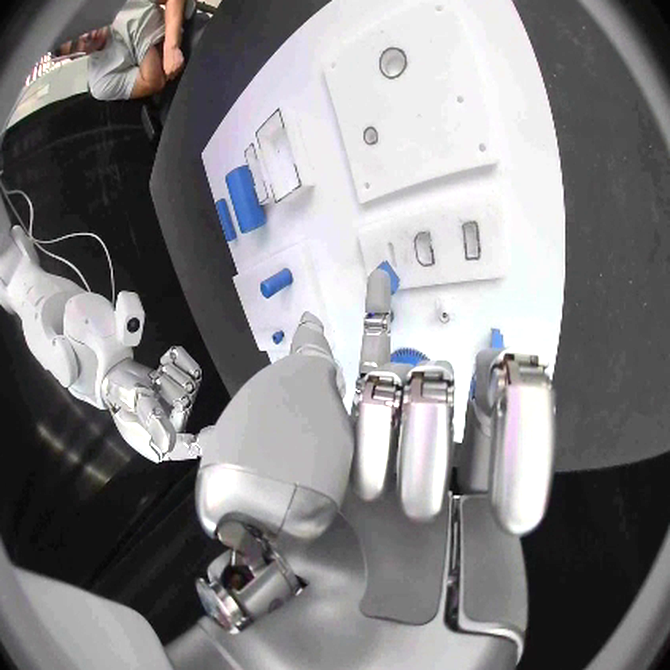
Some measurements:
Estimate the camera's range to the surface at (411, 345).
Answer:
About 203 mm.
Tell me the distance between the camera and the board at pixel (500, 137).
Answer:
About 99 mm.
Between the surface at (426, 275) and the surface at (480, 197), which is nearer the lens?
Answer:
The surface at (480, 197).
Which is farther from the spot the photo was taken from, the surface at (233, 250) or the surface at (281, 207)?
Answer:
The surface at (233, 250).
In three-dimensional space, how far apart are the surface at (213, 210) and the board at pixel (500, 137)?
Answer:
About 346 mm.
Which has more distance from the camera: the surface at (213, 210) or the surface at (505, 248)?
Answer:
The surface at (213, 210).
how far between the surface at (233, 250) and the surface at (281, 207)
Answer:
About 105 mm.
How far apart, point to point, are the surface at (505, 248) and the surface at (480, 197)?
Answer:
About 35 mm.
